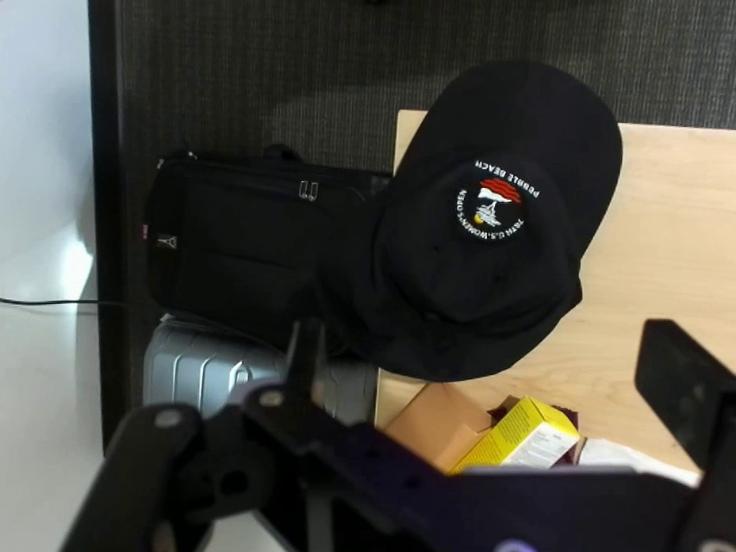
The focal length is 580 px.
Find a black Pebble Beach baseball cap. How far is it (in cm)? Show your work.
Pixel: (448, 284)
Edge pixels: (385, 368), (589, 89)
Span in pixels = sqrt((589 - 385)**2 + (368 - 89)**2) = 346 px
Actual span ~ 26.2 cm
Distance from the camera = focal length * actual span / span in pixels = 580 * 26.2 / 346 = 43.9 cm
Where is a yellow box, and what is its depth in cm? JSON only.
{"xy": [533, 437], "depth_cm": 47.0}
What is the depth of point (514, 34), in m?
1.175
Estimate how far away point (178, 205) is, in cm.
114.0
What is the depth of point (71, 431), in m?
1.317
